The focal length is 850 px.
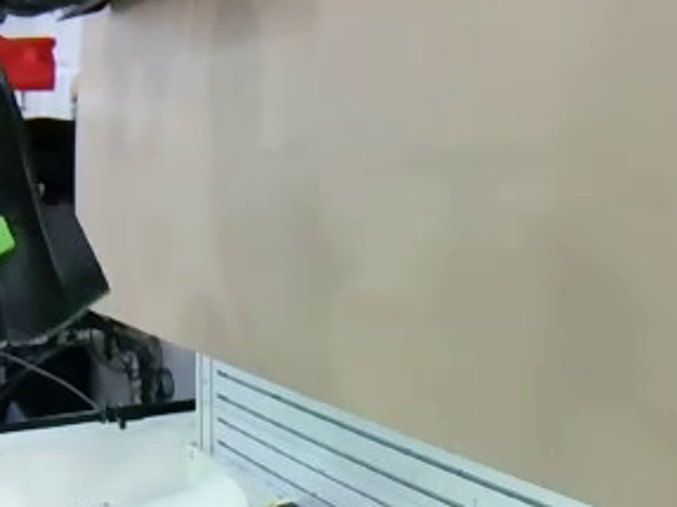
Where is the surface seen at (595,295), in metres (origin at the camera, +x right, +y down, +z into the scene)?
(0.128, 0.020, 0.414)

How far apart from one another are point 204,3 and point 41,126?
4.870ft

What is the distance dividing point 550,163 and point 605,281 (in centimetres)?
7.0

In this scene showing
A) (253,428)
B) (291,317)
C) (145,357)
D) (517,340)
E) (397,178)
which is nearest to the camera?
(517,340)

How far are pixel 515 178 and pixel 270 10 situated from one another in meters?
0.299

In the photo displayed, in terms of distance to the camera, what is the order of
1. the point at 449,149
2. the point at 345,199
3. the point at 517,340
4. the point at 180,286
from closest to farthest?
the point at 517,340 → the point at 449,149 → the point at 345,199 → the point at 180,286

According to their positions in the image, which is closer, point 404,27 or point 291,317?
point 404,27

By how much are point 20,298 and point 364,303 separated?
248mm

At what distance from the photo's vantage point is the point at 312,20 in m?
0.616

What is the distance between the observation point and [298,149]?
0.632 meters

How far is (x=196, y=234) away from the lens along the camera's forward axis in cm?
77.7

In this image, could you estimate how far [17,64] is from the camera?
1960 millimetres

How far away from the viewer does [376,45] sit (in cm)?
55.5

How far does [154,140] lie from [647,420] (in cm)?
60.8

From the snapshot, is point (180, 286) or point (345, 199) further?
point (180, 286)

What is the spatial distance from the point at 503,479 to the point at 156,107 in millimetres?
495

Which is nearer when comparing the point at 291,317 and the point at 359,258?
the point at 359,258

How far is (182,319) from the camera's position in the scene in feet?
2.656

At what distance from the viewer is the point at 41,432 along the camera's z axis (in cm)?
119.9

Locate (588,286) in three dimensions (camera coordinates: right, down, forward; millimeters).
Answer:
(125, 16, 418)

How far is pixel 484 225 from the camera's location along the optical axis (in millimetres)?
478

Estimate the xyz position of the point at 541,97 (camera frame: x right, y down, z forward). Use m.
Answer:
(0.105, -0.084, 0.441)

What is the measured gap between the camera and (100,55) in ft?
3.237
